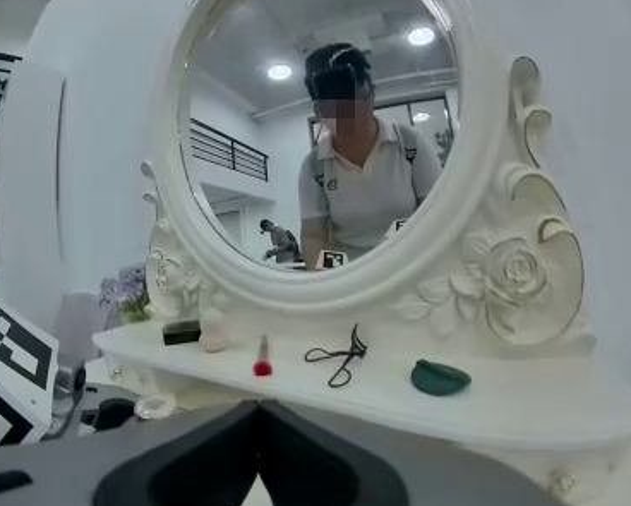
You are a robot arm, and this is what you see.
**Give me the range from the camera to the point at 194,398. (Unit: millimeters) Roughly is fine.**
326 mm

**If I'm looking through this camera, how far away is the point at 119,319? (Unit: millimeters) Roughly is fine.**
493 mm

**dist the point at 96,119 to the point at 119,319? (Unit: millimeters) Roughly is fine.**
622 mm

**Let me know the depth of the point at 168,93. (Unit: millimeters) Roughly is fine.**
404 mm

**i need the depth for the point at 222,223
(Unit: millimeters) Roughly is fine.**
423 mm

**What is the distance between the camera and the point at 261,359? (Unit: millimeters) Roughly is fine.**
280 mm

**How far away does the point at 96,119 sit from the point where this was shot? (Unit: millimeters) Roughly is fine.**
573 mm

